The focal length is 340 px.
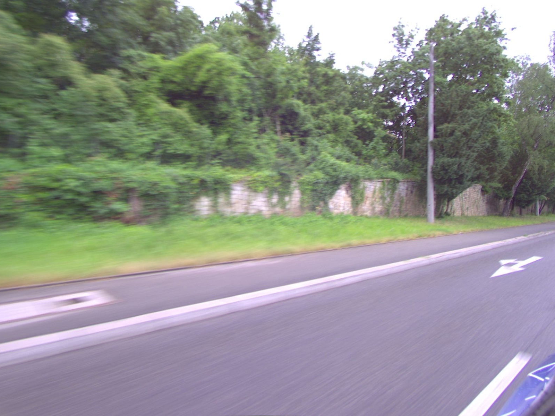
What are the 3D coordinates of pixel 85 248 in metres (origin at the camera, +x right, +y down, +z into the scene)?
(-4.47, 0.91, 7.85)

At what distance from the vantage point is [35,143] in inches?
429

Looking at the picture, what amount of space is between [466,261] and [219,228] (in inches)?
287

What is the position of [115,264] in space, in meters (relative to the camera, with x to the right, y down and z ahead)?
(-3.21, 1.07, 6.70)

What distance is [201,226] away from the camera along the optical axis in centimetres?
1156

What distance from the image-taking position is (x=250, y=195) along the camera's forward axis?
14799 millimetres

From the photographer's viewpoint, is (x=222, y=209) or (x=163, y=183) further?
(x=222, y=209)

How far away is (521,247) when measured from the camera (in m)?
13.7

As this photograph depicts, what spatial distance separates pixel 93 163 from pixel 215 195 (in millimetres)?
4613

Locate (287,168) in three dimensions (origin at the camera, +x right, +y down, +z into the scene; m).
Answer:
(0.46, -1.78, 16.21)

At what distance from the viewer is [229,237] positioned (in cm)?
1044

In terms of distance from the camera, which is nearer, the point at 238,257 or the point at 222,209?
the point at 238,257

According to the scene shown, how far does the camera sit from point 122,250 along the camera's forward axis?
7.96 meters

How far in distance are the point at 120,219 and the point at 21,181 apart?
278 centimetres

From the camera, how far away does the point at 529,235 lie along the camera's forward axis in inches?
693

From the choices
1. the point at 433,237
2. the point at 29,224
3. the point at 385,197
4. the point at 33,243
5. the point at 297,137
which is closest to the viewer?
the point at 33,243

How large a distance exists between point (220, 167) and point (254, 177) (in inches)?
110

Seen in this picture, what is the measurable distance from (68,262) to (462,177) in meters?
23.4

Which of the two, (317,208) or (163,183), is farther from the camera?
(317,208)

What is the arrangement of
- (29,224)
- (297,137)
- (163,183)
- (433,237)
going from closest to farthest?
(29,224)
(163,183)
(433,237)
(297,137)

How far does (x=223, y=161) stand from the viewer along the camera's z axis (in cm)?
1614

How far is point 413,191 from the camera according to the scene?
25.3m

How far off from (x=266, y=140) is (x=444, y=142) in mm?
11744
